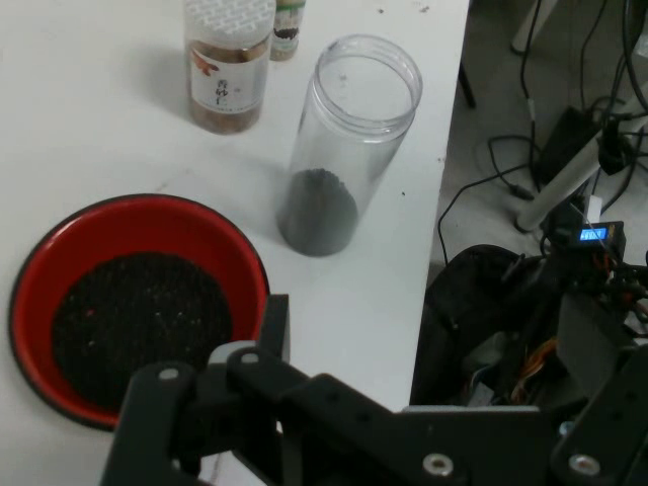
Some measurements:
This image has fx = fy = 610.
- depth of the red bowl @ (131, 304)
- 410 millimeters, roughly.
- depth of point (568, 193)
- 1046 millimeters, roughly.
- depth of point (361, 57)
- 352 millimeters, roughly.
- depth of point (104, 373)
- 388 millimeters, roughly.
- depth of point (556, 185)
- 1042 millimeters, roughly.
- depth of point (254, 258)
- 408 millimeters, roughly.
